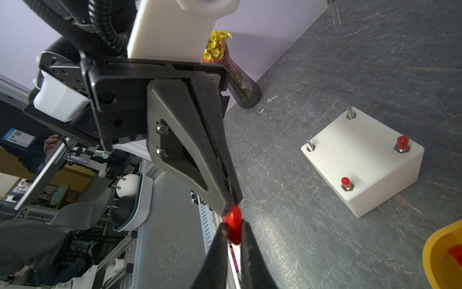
| end effector to the white box at x=355, y=153 axial | 0.146 m |
| the white box at x=355, y=153 lateral side | right |
